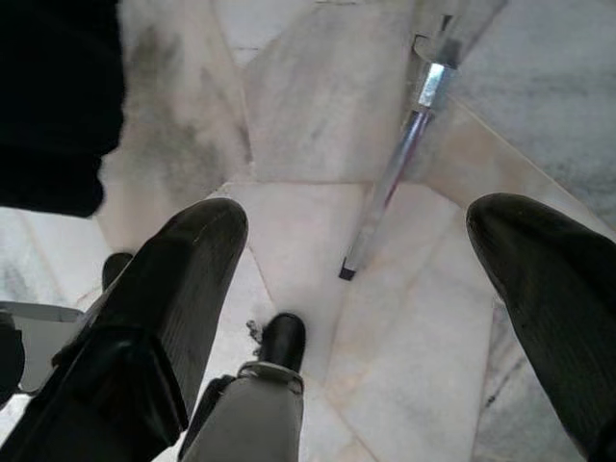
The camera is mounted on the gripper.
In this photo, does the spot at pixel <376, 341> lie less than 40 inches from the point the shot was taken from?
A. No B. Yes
B.
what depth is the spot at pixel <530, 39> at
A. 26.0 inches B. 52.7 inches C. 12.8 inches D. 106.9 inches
A.
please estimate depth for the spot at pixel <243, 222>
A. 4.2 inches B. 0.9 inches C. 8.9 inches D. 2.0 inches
A.
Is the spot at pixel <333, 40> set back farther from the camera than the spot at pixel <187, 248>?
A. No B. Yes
B.
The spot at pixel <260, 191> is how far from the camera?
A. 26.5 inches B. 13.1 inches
A.
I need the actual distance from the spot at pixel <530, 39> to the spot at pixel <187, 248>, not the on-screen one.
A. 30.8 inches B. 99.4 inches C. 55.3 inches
A.
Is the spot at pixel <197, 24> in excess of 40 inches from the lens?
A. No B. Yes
A.
